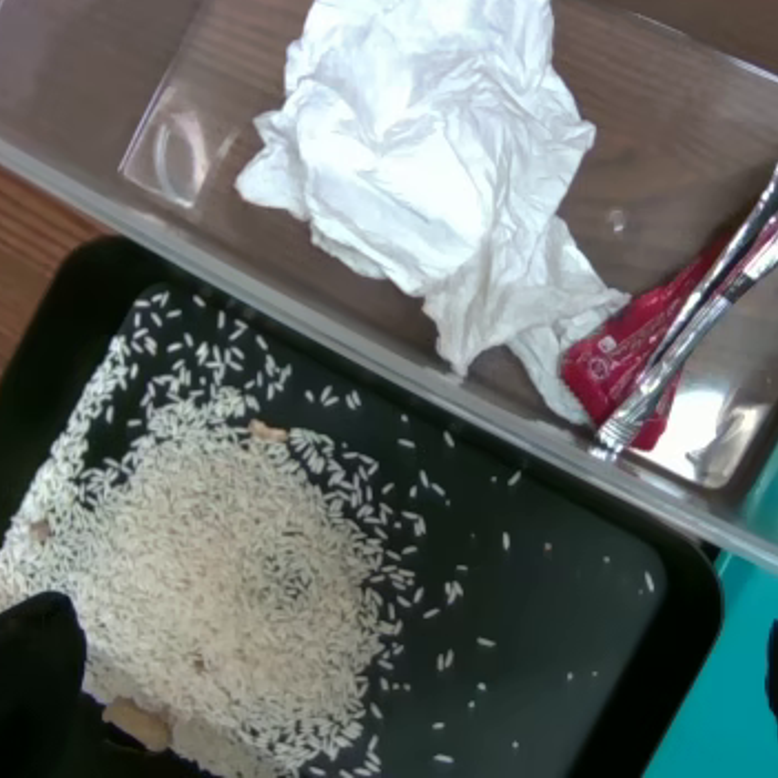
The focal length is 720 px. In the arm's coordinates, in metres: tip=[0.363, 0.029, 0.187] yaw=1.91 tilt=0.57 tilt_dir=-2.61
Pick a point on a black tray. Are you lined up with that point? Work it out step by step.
Black tray: pixel (557, 601)
Going straight down, the gripper lands at: (484, 514)
Gap right in the picture ≈ 0.029 m
Gap up in the picture ≈ -0.033 m
Picture right, in the arm's axes = (cos(yaw), sin(yaw)) = (cos(1.91), sin(1.91)) = (-0.333, 0.943)
Picture up, in the arm's axes = (-sin(yaw), cos(yaw)) = (-0.943, -0.333)
Move = gap right × picture right + gap up × picture up = 0.029 × (-0.333, 0.943) + (-0.033) × (-0.943, -0.333) = (0.021, 0.038) m
New position = tip + move = (0.363, 0.029) + (0.021, 0.038) = (0.384, 0.067) m
Length of the move = √(0.021² + 0.038²) = 0.043 m
Lined up (within 0.02 m)? 0.043 ≥ 0.02, so no
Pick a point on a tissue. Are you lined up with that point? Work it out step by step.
Tissue: pixel (424, 136)
Going straight down, the gripper lands at: (484, 514)
Gap right in the picture ≈ -0.021 m
Gap up in the picture ≈ 0.141 m
Picture right, in the arm's axes = (cos(yaw), sin(yaw)) = (cos(1.91), sin(1.91)) = (-0.333, 0.943)
Picture up, in the arm's axes = (-sin(yaw), cos(yaw)) = (-0.943, -0.333)
Move = gap right × picture right + gap up × picture up = -0.021 × (-0.333, 0.943) + 0.141 × (-0.943, -0.333) = (-0.126, -0.067) m
New position = tip + move = (0.363, 0.029) + (-0.126, -0.067) = (0.237, -0.038) m
Length of the move = √((-0.126)² + (-0.067)²) = 0.143 m
Lined up (within 0.02 m)? 0.143 ≥ 0.02, so no
